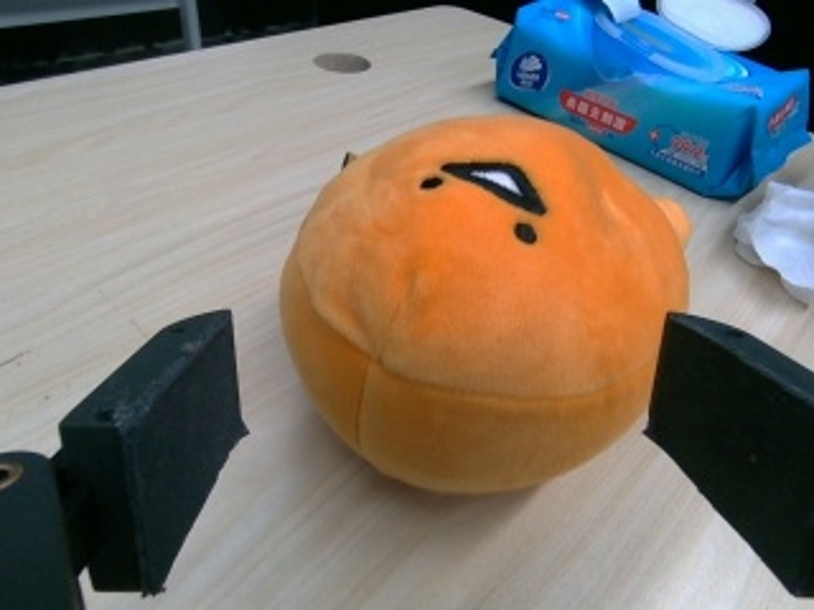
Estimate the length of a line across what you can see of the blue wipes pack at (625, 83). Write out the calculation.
Real size: about 22.2 cm
Opposite edges: (505, 38), (797, 149)
Apparent size = sqrt((797 - 505)^2 + (149 - 38)^2) = 312 px
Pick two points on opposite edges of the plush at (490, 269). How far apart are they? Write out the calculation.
Real size: about 11.1 cm
Opposite edges: (408, 480), (548, 123)
Apparent size = sqrt((548 - 408)^2 + (480 - 123)^2) = 383 px
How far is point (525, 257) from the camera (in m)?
0.13
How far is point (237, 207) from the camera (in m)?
0.30
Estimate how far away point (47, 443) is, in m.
0.19
